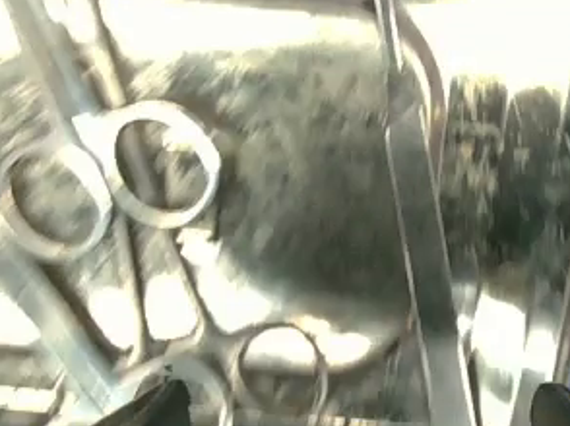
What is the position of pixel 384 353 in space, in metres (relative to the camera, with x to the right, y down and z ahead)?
(0.025, 0.035, 0.188)

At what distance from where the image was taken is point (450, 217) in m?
0.179

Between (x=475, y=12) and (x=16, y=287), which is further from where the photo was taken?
(x=16, y=287)

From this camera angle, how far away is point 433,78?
173mm

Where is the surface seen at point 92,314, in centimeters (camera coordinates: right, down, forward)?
(-4.7, 2.5, 19.3)

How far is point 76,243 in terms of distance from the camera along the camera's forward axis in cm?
18.9

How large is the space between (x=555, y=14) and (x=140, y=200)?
0.103 meters

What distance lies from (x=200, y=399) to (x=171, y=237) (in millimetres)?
43

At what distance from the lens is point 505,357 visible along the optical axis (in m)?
0.184

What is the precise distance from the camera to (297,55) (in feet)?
0.576

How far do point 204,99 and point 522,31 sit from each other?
0.072 metres

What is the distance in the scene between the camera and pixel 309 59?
0.175 m

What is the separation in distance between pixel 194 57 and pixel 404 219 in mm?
60

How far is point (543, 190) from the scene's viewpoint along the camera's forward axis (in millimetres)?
175

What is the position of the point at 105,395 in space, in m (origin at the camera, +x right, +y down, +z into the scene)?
(-0.046, 0.047, 0.196)

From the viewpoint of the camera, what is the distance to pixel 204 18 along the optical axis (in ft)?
0.579

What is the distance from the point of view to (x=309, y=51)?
175 millimetres

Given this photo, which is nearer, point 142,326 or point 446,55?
point 446,55

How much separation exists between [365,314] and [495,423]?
4.5 cm

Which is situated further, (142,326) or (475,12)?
(142,326)

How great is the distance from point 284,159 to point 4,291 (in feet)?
0.255
